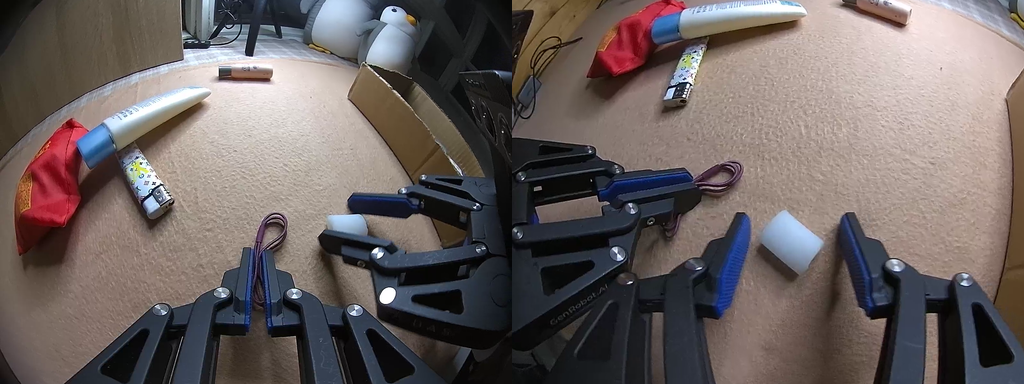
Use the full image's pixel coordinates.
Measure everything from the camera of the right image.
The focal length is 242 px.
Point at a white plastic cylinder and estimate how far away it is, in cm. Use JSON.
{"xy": [791, 247], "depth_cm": 11.2}
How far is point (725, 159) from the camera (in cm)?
15.1
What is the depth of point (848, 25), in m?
0.198
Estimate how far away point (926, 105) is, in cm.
15.3
